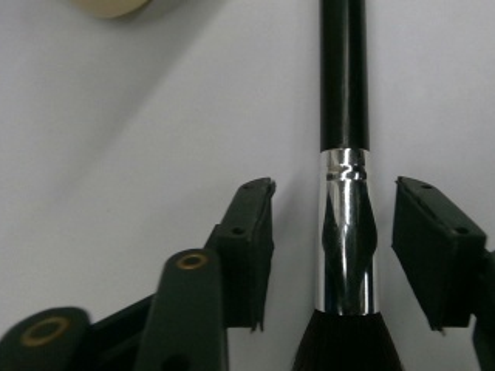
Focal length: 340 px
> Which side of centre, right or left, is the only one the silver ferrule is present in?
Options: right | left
right
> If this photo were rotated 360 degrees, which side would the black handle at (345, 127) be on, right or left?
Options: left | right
right
